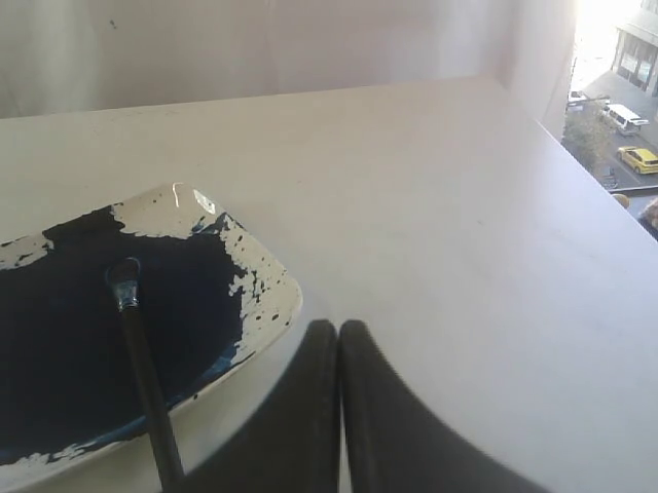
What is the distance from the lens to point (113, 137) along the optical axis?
63.1 cm

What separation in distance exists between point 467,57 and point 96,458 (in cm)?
70.2

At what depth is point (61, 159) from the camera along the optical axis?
23.11 inches

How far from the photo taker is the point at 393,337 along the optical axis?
0.34 meters

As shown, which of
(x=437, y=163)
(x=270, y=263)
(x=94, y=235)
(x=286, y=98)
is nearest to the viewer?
(x=270, y=263)

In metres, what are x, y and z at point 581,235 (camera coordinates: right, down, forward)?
(0.205, 0.009, 0.414)

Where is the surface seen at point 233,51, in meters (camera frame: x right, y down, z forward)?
(-0.139, -0.254, 0.747)

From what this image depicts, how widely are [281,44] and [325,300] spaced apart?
49.6cm

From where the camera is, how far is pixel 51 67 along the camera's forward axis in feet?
2.48

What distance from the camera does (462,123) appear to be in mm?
605

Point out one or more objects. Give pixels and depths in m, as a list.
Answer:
- dish (276, 293): 0.350 m
- brush (139, 354): 0.330 m

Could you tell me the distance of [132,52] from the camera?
74.4 centimetres

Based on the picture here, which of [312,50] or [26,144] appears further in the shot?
[312,50]

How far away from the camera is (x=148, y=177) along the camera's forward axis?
1.772ft

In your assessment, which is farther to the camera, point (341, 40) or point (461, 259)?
point (341, 40)

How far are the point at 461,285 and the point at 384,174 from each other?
0.580 ft

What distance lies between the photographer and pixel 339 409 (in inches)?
4.08

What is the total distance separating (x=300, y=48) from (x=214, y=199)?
0.35 meters
